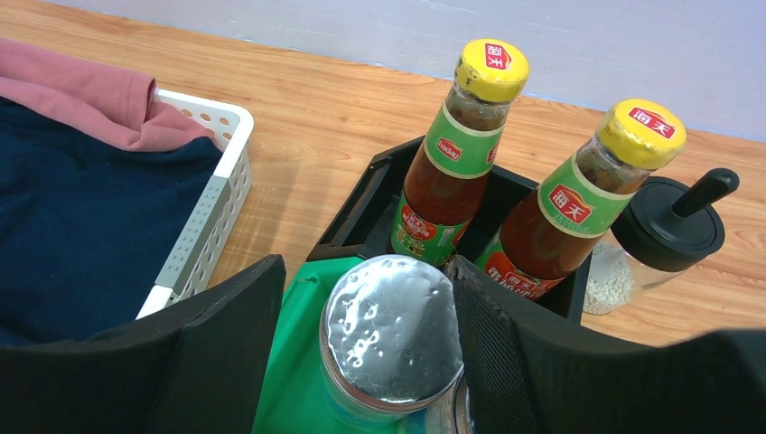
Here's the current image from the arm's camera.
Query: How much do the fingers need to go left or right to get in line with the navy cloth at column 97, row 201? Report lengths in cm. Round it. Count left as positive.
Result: +19
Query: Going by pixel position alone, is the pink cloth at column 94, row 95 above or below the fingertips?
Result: above
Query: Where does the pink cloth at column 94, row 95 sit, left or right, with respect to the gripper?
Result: left
